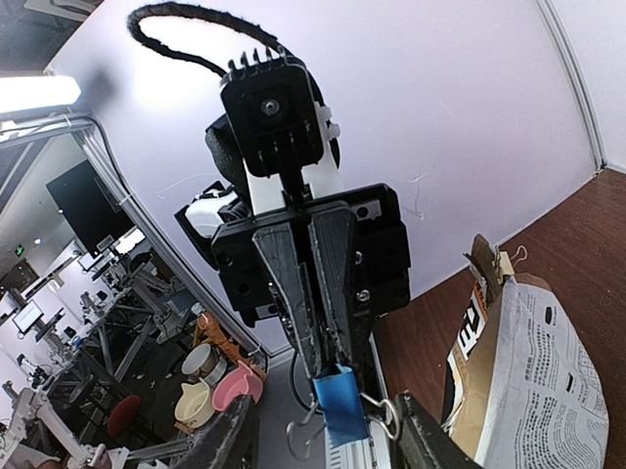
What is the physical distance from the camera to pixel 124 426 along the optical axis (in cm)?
160.1

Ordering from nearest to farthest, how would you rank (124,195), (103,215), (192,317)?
(124,195) < (103,215) < (192,317)

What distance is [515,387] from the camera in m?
0.196

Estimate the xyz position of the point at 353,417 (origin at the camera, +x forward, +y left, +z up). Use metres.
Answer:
(0.089, -0.011, -0.056)

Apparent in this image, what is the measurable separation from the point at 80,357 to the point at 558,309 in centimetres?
360.4

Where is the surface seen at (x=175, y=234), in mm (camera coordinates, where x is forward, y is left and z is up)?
(693, 316, -6)

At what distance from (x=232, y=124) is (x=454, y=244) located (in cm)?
68.3

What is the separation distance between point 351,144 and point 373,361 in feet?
1.401

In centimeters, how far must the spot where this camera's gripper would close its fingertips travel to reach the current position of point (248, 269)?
9.0

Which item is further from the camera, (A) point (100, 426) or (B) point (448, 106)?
(A) point (100, 426)

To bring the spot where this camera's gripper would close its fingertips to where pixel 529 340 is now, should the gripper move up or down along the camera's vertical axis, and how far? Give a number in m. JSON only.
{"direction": "down", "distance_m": 0.035}

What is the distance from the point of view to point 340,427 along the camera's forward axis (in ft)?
0.293

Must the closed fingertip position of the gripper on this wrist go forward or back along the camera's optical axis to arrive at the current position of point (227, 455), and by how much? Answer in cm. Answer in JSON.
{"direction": "back", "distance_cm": 3.3}

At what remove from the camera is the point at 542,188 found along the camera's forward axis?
0.672m

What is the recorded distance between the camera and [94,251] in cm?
68.2

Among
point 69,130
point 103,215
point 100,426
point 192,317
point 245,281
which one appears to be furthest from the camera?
point 100,426

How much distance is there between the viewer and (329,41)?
1.817 ft

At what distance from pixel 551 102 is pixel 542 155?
5.17 inches

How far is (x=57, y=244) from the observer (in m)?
3.409

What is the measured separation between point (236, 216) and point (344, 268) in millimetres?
195

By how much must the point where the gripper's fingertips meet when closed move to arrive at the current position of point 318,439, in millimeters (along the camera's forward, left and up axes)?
(419, 1, -312)

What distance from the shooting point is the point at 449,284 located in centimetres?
66.2

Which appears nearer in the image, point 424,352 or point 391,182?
point 424,352

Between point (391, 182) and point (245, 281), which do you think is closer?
point (245, 281)

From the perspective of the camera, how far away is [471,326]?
29.3 centimetres

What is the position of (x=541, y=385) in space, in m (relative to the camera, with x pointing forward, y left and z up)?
(0.199, -0.174, -0.119)

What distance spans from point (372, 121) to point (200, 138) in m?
0.341
